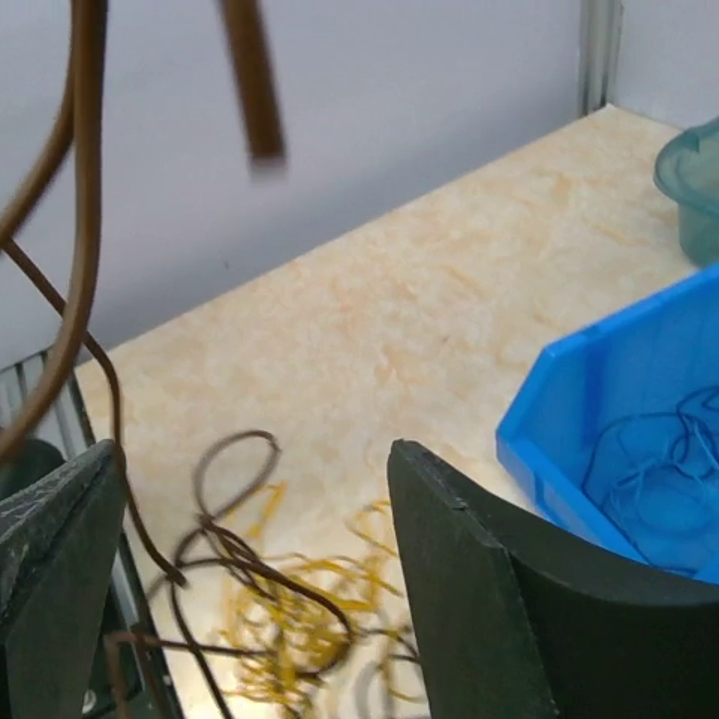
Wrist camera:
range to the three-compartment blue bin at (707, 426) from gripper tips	16.5 inches
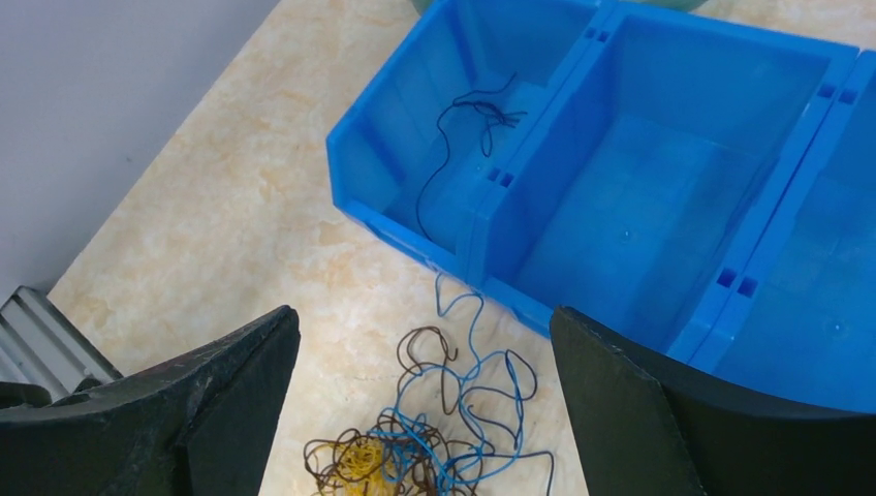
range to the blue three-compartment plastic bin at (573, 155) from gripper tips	10.7 inches
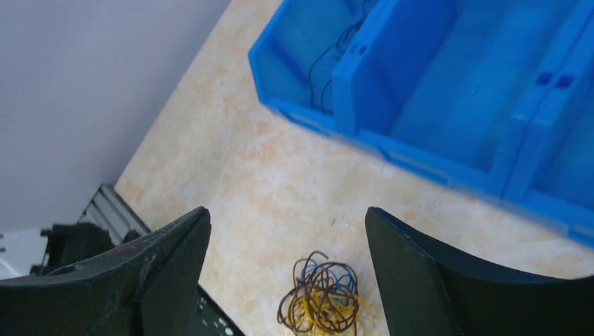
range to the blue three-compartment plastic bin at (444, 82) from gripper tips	11.2 inches
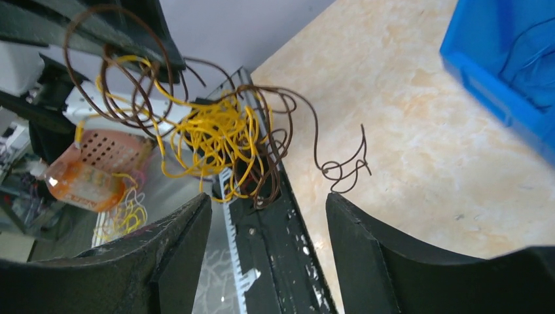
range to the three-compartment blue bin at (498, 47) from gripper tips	13.8 inches
